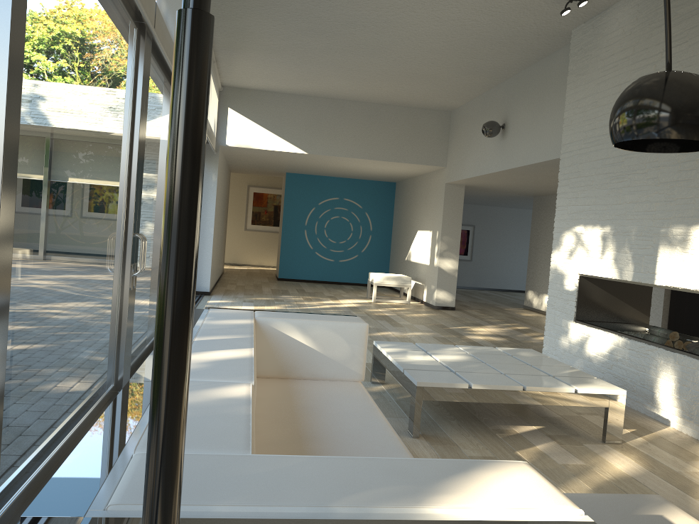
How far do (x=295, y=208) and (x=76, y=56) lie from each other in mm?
10490

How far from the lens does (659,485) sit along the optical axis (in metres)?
2.98

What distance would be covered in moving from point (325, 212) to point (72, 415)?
10414 mm

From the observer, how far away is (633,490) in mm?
2888

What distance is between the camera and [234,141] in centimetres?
916

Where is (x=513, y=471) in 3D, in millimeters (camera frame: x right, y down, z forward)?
(302, 387, 1166)

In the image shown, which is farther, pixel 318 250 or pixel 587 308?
pixel 318 250

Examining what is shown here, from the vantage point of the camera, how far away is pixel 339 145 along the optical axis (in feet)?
30.8

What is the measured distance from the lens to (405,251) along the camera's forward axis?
38.8ft

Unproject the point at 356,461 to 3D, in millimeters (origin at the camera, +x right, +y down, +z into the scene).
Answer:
(12, 365, 1154)

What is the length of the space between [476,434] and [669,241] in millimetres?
1890

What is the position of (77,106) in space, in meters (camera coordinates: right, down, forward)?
(-1.02, -0.58, 2.36)

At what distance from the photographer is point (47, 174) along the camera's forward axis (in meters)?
2.07

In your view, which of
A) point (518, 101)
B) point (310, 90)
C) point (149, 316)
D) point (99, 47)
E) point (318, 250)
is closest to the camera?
point (99, 47)

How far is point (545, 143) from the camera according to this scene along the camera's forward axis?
6403 mm

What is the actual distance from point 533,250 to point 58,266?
9556mm

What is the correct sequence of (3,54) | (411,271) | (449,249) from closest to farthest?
(3,54), (449,249), (411,271)

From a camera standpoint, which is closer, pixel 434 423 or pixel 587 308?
pixel 434 423

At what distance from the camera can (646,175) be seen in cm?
443

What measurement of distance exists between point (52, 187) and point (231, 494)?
1.55m

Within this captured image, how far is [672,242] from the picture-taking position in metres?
4.12

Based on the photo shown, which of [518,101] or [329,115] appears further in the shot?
[329,115]

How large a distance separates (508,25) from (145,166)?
3597 mm
